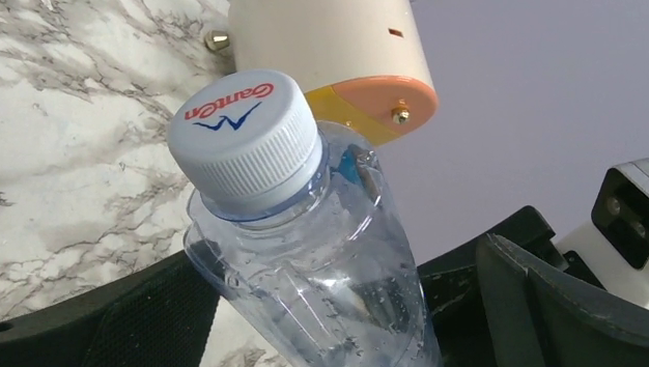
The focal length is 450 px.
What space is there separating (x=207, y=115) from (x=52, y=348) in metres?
0.051

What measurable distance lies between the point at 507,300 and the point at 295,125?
2.78 inches

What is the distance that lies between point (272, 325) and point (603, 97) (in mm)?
741

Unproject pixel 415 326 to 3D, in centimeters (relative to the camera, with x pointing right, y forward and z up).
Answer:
(3.1, 15.2, -4.9)

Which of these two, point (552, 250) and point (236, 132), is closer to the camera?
point (236, 132)

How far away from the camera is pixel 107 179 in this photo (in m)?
0.420

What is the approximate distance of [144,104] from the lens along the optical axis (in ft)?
1.584

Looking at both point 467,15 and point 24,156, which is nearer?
point 24,156

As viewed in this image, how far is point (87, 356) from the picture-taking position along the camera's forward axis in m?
0.082

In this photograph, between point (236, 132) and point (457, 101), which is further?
point (457, 101)

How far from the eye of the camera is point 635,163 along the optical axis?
20.6cm

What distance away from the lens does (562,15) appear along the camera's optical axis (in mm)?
714

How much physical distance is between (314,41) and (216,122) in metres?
0.409

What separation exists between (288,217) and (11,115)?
0.351 m

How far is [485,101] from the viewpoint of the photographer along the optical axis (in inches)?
30.09

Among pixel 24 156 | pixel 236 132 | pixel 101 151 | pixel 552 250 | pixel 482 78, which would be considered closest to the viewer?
pixel 236 132

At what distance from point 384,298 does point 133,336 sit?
66 millimetres

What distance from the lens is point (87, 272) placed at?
0.381m

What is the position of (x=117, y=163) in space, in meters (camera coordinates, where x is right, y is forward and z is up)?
(-0.189, 0.435, 0.019)

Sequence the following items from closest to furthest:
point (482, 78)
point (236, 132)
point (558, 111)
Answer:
point (236, 132) → point (558, 111) → point (482, 78)

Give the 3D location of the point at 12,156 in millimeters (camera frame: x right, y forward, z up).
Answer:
(-230, 358, 20)

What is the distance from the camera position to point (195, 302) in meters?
0.128

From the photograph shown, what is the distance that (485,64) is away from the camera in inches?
30.27
